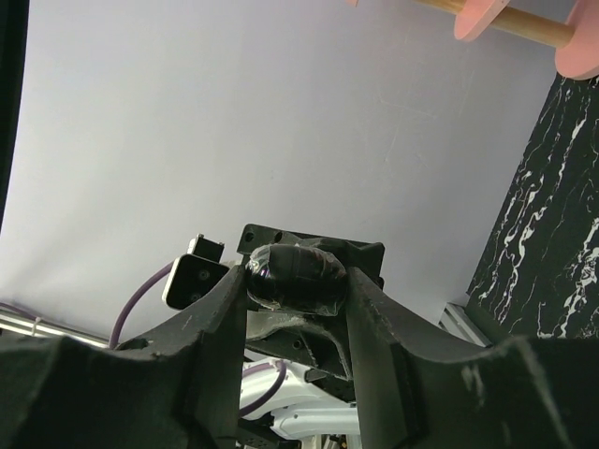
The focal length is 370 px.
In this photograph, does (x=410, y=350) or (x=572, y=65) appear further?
(x=572, y=65)

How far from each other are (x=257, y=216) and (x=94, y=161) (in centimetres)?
33.4

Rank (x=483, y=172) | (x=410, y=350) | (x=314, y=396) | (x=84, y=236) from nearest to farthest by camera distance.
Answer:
(x=410, y=350) < (x=314, y=396) < (x=483, y=172) < (x=84, y=236)

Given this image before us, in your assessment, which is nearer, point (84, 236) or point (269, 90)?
point (269, 90)

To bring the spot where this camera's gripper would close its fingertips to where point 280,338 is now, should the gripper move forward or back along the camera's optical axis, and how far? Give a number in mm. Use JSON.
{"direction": "forward", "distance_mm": 74}

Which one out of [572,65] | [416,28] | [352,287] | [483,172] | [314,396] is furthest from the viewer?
[483,172]

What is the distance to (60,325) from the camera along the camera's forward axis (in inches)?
30.96

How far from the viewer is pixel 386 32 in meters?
0.63

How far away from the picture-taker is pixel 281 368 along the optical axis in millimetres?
411

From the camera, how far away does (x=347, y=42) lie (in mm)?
640

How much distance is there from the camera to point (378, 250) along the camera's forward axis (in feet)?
0.67

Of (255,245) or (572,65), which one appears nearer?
(255,245)

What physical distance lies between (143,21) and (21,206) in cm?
43.9

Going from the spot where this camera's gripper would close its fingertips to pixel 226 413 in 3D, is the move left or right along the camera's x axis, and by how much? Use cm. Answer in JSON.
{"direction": "left", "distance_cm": 2.0}

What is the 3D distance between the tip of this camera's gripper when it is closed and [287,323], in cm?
4.3

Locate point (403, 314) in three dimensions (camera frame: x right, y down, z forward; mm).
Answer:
(26, 22, 95)

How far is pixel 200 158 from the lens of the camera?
0.70m

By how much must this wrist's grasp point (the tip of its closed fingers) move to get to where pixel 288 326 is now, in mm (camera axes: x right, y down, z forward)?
(-6, 31, 39)

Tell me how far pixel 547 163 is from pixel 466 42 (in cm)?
25.5

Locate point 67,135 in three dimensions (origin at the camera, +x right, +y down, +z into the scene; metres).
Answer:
(-0.452, -0.179, 0.697)

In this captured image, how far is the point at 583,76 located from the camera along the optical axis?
1.621 feet

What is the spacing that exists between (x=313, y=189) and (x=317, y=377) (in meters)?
0.41

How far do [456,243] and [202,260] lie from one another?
0.57m

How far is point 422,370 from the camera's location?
0.06 metres

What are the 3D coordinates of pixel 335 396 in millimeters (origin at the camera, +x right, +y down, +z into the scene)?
(32, 167, 364)

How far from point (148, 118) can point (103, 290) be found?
1.218ft

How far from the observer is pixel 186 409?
0.07 metres
